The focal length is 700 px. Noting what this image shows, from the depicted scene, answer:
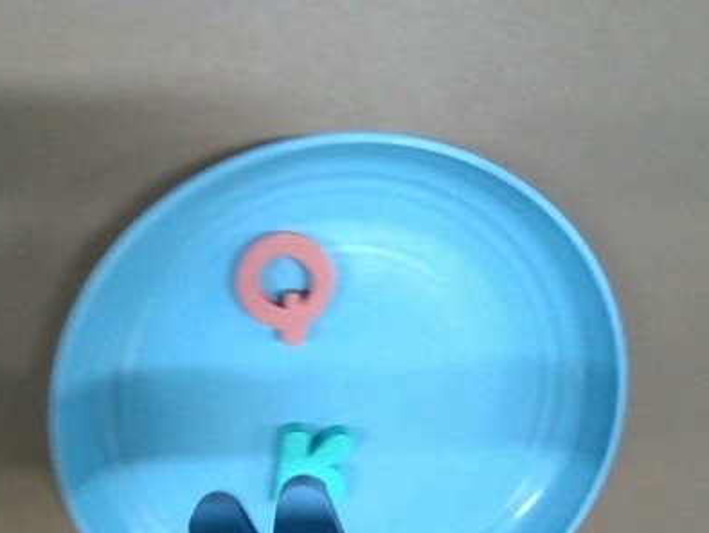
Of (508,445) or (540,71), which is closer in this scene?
(540,71)

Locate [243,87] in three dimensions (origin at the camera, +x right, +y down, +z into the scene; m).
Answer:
(-0.035, -0.057, 0.225)

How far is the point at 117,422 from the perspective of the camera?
235mm

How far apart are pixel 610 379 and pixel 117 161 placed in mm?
184

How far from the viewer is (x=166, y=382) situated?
238mm

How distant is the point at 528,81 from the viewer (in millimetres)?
242

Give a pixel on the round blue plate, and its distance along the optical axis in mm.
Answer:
(501, 335), 256 mm

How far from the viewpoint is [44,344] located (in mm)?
231

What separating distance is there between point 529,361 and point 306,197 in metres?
0.104

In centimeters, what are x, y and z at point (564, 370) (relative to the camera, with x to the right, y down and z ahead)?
(7.7, 3.9, 25.9)

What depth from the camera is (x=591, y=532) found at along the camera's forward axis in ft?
0.959

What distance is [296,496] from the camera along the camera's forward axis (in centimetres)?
15.0

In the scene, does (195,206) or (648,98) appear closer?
(195,206)

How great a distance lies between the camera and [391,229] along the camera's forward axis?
239mm

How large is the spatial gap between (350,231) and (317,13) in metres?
0.069

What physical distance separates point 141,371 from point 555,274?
147mm

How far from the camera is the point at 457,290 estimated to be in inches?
9.83

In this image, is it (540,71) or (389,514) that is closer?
(540,71)
